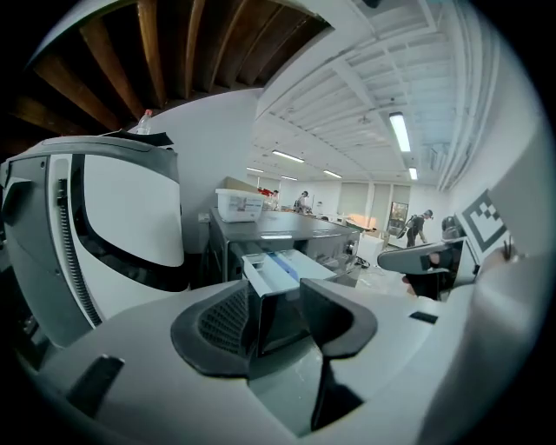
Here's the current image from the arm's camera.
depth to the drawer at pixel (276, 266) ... 271 mm.
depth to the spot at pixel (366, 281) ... 1939 mm.
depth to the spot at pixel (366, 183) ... 4687 mm.
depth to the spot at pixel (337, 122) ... 2065 mm.
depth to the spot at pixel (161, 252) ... 297 mm.
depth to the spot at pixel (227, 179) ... 1522 mm.
